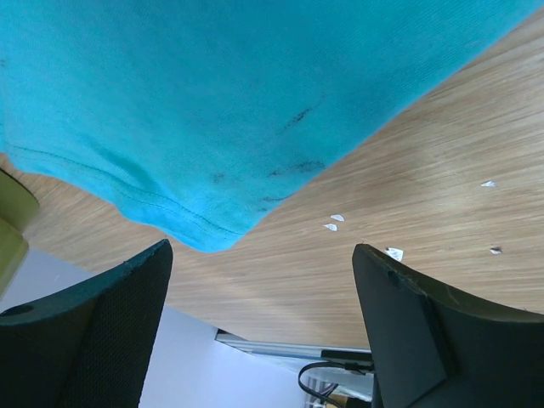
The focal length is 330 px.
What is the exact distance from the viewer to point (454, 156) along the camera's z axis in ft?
0.376

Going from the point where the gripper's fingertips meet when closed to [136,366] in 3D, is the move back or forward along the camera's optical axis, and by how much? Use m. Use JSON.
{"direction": "back", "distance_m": 0.043}

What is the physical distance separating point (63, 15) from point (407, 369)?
144 mm

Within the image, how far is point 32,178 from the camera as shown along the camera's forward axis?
205 millimetres

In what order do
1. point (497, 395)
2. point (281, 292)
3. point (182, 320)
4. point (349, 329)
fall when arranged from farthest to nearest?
point (182, 320) > point (349, 329) > point (281, 292) > point (497, 395)

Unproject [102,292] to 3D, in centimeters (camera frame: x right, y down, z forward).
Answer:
(-4.4, 2.3, 8.6)

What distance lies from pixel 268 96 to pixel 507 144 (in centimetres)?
7.8

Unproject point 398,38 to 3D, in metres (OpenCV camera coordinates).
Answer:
(0.032, -0.042, 0.084)

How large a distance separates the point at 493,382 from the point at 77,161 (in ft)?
0.594

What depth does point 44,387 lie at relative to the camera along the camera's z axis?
64mm

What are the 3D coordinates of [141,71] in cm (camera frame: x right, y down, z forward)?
(-4.4, -4.5, 11.0)

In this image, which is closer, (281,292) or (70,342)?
(70,342)

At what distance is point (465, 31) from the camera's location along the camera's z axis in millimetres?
79

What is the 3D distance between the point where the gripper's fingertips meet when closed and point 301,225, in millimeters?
37

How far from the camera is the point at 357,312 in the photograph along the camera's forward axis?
28.6 centimetres

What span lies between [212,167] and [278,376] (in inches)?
25.26

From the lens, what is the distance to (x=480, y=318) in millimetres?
63

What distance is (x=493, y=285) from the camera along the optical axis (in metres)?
0.189

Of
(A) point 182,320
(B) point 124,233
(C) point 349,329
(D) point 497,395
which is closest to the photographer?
(D) point 497,395

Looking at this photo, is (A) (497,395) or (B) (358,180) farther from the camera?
(B) (358,180)

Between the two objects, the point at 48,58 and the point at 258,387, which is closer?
the point at 48,58

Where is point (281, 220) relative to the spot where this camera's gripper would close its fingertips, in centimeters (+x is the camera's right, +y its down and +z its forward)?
(0.8, -1.0, 3.0)

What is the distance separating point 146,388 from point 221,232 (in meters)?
0.414

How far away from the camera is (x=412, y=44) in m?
0.084

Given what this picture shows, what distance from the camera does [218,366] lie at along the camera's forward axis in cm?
58.0

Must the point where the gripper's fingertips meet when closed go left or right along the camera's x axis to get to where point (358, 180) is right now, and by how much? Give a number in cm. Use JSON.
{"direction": "right", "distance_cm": 3.9}

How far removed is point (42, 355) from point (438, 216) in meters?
0.145
